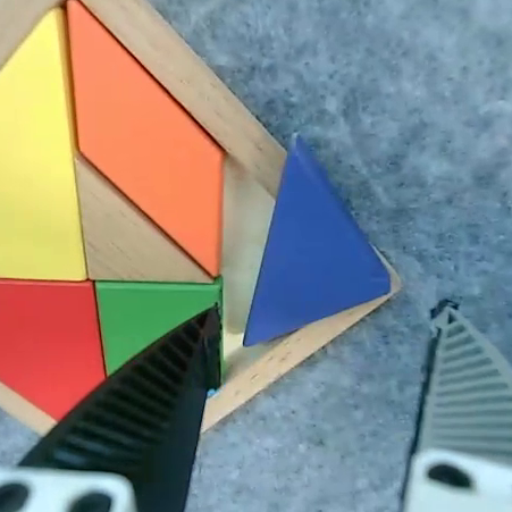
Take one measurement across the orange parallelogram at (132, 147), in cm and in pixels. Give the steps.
True size ~ 2.6 cm
Endpoints: (104, 175), (177, 104)
Size in pixels = sqrt((177 - 104)**2 + (175 - 104)**2) = 102 px
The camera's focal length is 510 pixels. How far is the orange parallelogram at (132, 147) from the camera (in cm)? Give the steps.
Depth = focal length * true size / size in pixels = 510 * 2.6 / 102 = 13.0 cm
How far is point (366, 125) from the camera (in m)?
0.128
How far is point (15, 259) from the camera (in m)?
0.139
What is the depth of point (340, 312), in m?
0.143
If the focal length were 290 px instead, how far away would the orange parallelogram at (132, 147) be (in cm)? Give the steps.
Depth = focal length * true size / size in pixels = 290 * 2.6 / 102 = 7.4 cm
